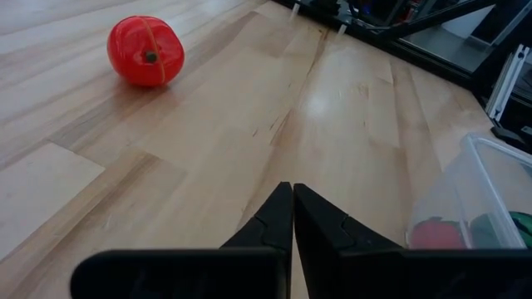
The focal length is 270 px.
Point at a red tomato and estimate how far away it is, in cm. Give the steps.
Location: (145, 48)
Opposite edges: (120, 75), (169, 26)
Span in the image = √((169 - 120)² + (75 - 26)²) = 69 px
Actual span ≈ 5.8 cm
Distance from the camera = focal length · actual span / span in the image = 270 · 5.8 / 69 = 22.7 cm
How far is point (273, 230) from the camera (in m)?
0.067
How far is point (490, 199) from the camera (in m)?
0.136
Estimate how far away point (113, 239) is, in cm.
14.5
